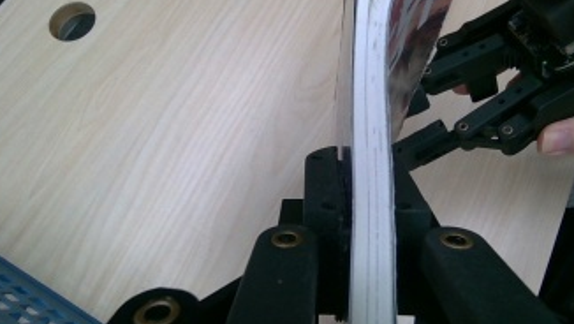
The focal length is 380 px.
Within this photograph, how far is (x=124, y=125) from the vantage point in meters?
0.376

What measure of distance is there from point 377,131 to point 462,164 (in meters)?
0.295

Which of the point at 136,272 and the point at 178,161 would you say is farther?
the point at 178,161

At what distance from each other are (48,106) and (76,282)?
6.89 inches

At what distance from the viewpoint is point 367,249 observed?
0.066m

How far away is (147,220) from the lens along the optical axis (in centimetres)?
34.5

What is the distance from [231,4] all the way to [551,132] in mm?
333

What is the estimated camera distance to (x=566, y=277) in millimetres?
342

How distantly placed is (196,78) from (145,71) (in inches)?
2.09

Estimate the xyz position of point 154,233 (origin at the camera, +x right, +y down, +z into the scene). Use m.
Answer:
(-0.115, 0.062, 0.341)

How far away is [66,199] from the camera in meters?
0.358

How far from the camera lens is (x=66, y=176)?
0.365 meters

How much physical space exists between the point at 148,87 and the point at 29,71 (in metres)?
0.127

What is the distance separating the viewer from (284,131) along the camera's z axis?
36.1 cm

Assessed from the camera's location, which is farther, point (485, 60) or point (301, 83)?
point (301, 83)

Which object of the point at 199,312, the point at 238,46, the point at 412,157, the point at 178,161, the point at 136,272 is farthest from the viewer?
the point at 238,46

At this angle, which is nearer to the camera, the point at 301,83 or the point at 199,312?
the point at 199,312

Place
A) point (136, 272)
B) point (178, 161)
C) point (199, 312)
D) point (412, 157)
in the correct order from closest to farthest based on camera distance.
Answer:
1. point (199, 312)
2. point (412, 157)
3. point (136, 272)
4. point (178, 161)

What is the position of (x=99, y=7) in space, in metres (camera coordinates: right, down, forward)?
(-0.200, -0.166, 0.423)

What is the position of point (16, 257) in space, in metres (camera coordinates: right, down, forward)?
(-0.232, 0.083, 0.345)

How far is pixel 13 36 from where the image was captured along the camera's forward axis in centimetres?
42.0

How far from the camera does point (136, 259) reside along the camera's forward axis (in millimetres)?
335

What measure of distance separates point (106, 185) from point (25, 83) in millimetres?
146
